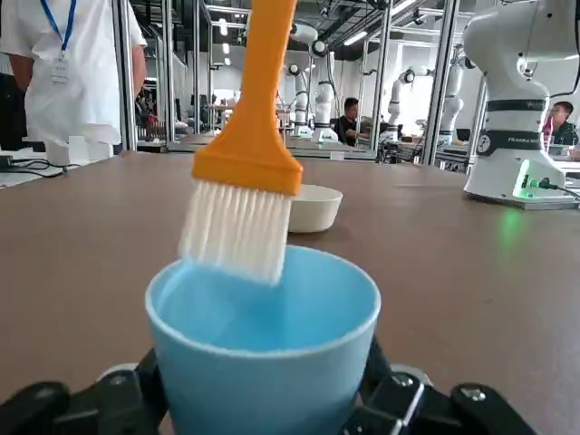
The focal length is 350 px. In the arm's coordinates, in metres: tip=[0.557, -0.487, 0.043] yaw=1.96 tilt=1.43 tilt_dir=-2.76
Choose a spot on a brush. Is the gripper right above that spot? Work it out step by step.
Brush: pixel (249, 136)
Where the gripper would land: (272, 336)
Gap right in the image ≈ -0.009 m
Gap up in the image ≈ -0.011 m, after correcting for the viewing angle (in raw pixels, the point is above the landing spot)
Image right, in the arm's axes = (cos(yaw), sin(yaw)) = (cos(1.96), sin(1.96)) = (-0.379, 0.925)
Image up, in the arm's axes = (-sin(yaw), cos(yaw)) = (-0.925, -0.379)
Move = gap right · image right + gap up · image up = -0.009 · (-0.379, 0.925) + (-0.011) · (-0.925, -0.379) = (0.014, -0.004) m
Target = tip + move = (0.557, -0.487) + (0.014, -0.004) = (0.571, -0.491) m
Length of the move = √(0.014² + (-0.004)²) = 0.015 m
Lined up (within 0.02 m)? 0.015 < 0.02, so yes
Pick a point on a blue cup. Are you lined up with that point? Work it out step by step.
Blue cup: pixel (262, 362)
Where the gripper would land: (272, 336)
Gap right in the image ≈ 0.001 m
Gap up in the image ≈ -0.063 m
Image right, in the arm's axes = (cos(yaw), sin(yaw)) = (cos(1.96), sin(1.96)) = (-0.379, 0.925)
Image up, in the arm's axes = (-sin(yaw), cos(yaw)) = (-0.925, -0.379)
Move = gap right · image right + gap up · image up = 0.001 · (-0.379, 0.925) + (-0.063) · (-0.925, -0.379) = (0.058, 0.025) m
Target = tip + move = (0.557, -0.487) + (0.058, 0.025) = (0.615, -0.462) m
Length of the move = √(0.058² + 0.025²) = 0.063 m
Lined up (within 0.02 m)? 0.063 ≥ 0.02, so no
